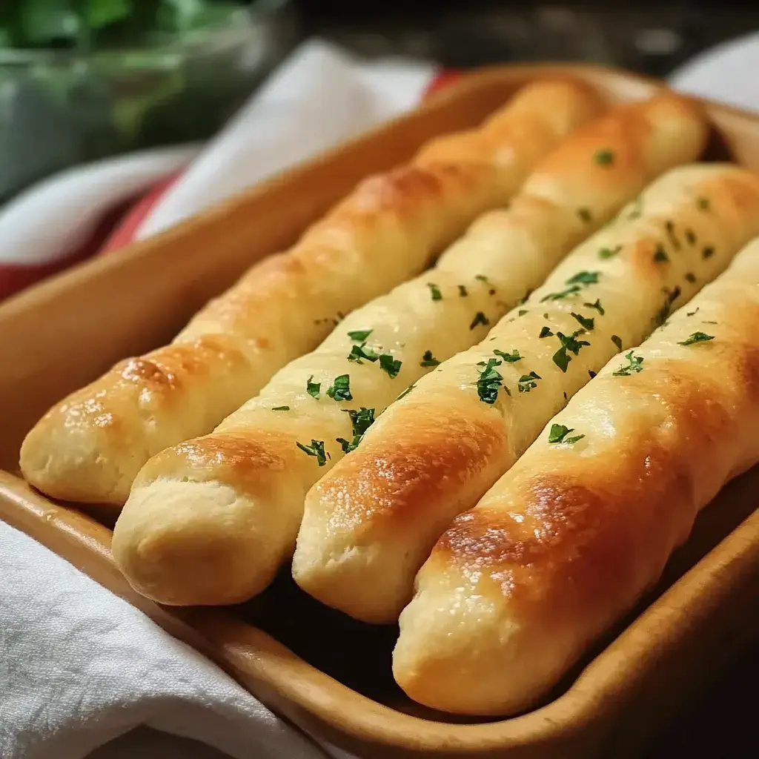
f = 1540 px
What is the distance between the chopped parsley at pixel 488,381 and the breadstick at pixel 405,350, measured point to point? In cm, please. Tell me briefly. -> I get 2.6 cm.
